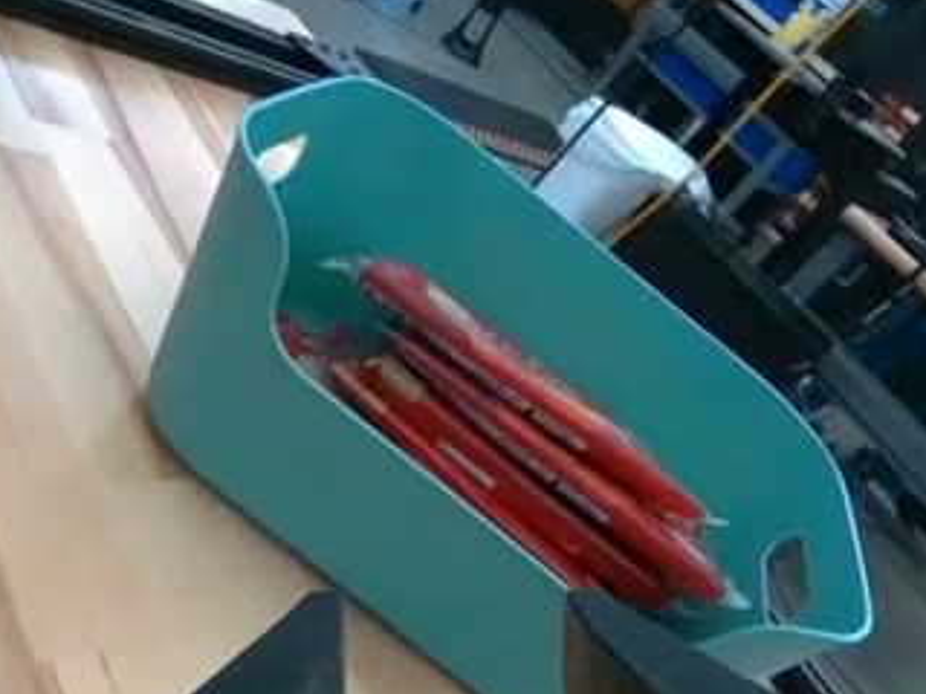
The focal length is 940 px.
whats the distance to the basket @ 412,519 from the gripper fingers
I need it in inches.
8.2 in from the fingertips.

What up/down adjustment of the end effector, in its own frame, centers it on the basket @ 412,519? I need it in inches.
Move the gripper 2.9 in down.

